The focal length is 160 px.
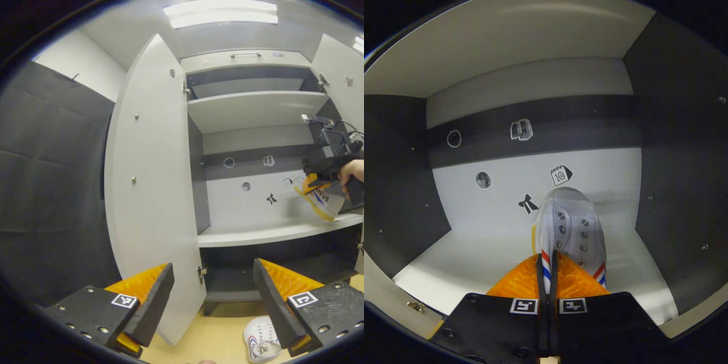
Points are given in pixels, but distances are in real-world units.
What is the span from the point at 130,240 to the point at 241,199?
50.1 centimetres

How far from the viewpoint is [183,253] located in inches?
11.48

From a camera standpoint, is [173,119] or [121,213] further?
[173,119]

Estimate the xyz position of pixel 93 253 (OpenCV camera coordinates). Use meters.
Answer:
(-0.521, 0.437, 0.724)

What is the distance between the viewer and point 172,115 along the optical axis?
34.5cm

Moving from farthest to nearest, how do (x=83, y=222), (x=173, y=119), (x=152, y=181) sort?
(x=83, y=222)
(x=173, y=119)
(x=152, y=181)

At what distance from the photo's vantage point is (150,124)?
0.251 m

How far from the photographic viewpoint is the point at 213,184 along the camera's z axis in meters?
0.620

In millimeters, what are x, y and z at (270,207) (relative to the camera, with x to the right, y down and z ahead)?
(336, 113, 543)

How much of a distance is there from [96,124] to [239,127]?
1000 mm

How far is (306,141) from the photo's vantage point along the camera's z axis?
51.3 cm

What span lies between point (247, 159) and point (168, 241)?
488 mm

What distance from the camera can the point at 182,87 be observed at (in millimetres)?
439

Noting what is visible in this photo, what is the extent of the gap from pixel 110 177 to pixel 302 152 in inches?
26.69

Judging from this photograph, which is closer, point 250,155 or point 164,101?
point 164,101

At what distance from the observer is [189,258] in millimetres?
314

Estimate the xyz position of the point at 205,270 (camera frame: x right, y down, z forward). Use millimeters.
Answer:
(51, 265, 366)

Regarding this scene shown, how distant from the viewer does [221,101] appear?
0.449 meters

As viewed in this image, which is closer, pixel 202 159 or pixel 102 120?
pixel 202 159

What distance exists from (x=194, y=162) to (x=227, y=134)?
0.788ft

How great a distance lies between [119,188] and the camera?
172mm

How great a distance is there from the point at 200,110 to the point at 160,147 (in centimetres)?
32.6

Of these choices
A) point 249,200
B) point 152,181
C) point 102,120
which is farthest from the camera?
point 102,120
